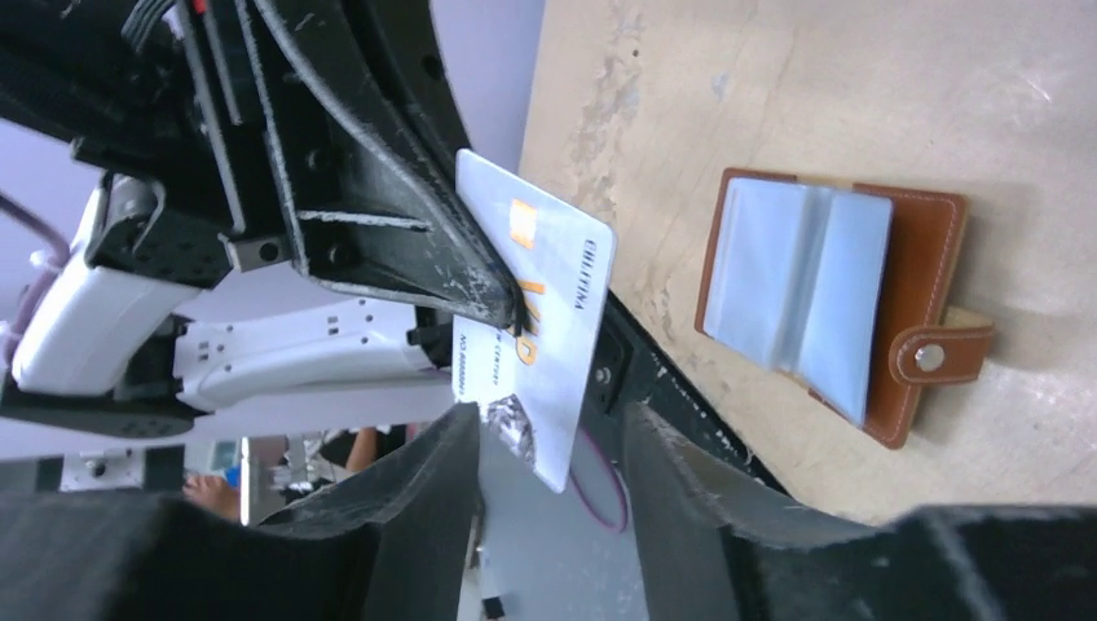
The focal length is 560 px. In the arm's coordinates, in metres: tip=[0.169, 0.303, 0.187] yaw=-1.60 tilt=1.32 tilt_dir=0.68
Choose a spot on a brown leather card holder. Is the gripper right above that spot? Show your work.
Brown leather card holder: pixel (930, 337)
Spot straight below the gripper: (920, 393)
Gap right in the image ~ 0.004 m
Gap up in the image ~ 0.021 m
Image right, in the arm's axes = (cos(yaw), sin(yaw)) = (cos(-1.60), sin(-1.60)) = (-0.029, -1.000)
Image up, in the arm's axes = (-sin(yaw), cos(yaw)) = (1.000, -0.029)
Move = gap right * image right + gap up * image up = 0.004 * (-0.029, -1.000) + 0.021 * (1.000, -0.029) = (0.021, -0.005) m
Target = tip + move = (0.169, 0.303) + (0.021, -0.005) = (0.190, 0.298) m
Distance to move = sqrt(0.021**2 + (-0.005)**2) = 0.022 m
Lined up (within 0.02 m)? 0.022 >= 0.02, so no
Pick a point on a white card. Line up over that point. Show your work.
White card: pixel (523, 374)
Spot straight below the gripper: (920, 393)
Gap right in the image ~ -0.007 m
Gap up in the image ~ 0.012 m
Image right, in the arm's axes = (cos(yaw), sin(yaw)) = (cos(-1.60), sin(-1.60)) = (-0.029, -1.000)
Image up, in the arm's axes = (-sin(yaw), cos(yaw)) = (1.000, -0.029)
Move = gap right * image right + gap up * image up = -0.007 * (-0.029, -1.000) + 0.012 * (1.000, -0.029) = (0.012, 0.007) m
Target = tip + move = (0.169, 0.303) + (0.012, 0.007) = (0.181, 0.310) m
Distance to move = sqrt(0.012**2 + 0.007**2) = 0.014 m
Lined up before the move (within 0.02 m)? 0.014 < 0.02, so yes
